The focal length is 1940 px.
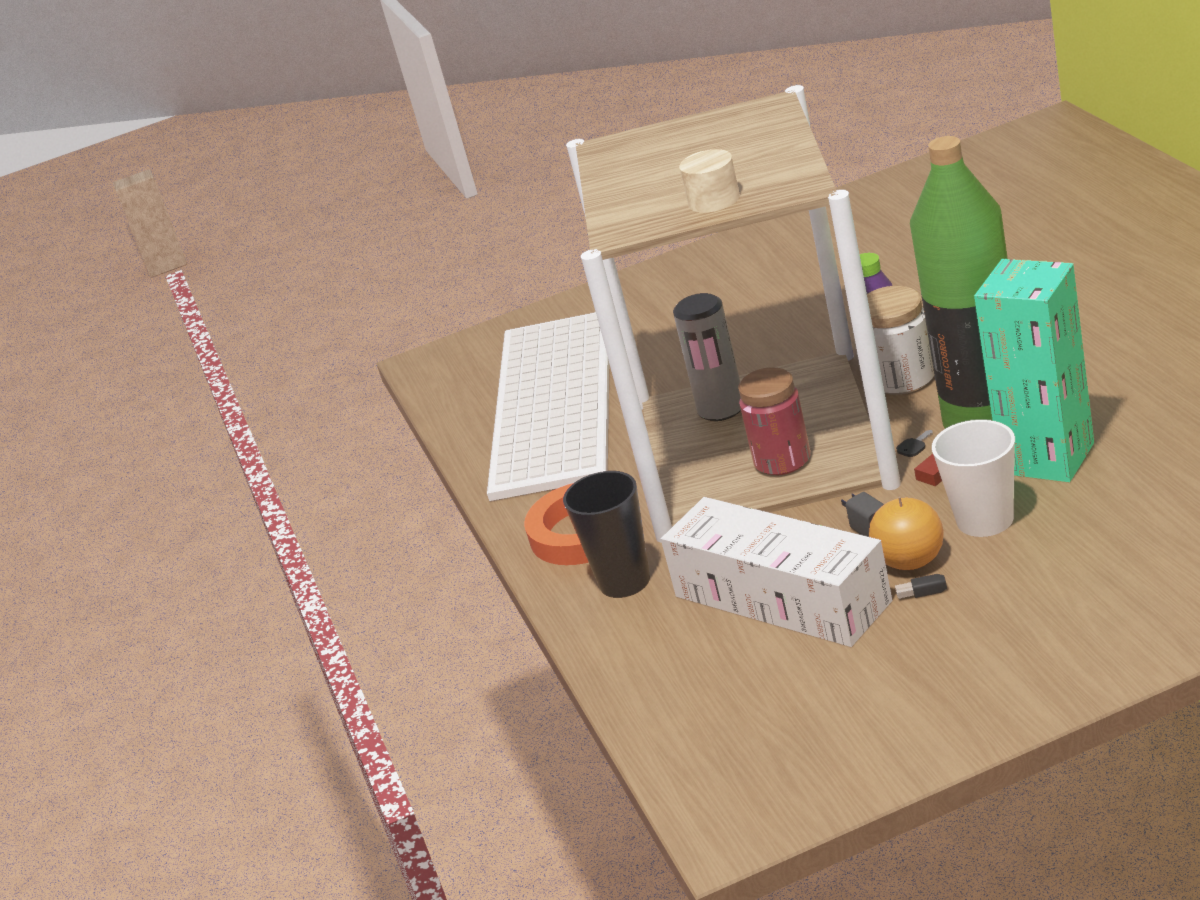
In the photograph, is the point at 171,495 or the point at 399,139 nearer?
the point at 171,495

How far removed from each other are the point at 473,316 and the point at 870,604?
2849 mm

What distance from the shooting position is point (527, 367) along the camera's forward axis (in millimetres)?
2277

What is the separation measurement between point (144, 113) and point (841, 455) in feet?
15.335

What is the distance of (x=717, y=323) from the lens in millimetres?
2034

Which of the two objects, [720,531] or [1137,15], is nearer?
[720,531]

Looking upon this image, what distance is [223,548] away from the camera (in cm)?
390.8

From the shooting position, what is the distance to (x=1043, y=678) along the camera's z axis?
1645 mm

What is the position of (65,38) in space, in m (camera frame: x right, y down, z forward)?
(-1.687, -1.299, 6.120)

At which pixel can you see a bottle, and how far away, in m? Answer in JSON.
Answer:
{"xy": [955, 276], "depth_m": 1.866}

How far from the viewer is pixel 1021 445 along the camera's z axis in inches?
73.76

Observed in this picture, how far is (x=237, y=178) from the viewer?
18.340 feet

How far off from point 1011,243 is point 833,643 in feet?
2.424

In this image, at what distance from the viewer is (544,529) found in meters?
1.969

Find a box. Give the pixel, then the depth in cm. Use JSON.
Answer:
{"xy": [1036, 365], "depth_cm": 181.0}

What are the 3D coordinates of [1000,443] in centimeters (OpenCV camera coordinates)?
(37.7, -0.6, 182.7)

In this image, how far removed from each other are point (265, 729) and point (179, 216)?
96.23 inches

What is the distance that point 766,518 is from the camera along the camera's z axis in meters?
1.812

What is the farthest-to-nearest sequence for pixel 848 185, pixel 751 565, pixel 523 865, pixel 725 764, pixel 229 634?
pixel 229 634 > pixel 523 865 > pixel 848 185 > pixel 751 565 > pixel 725 764
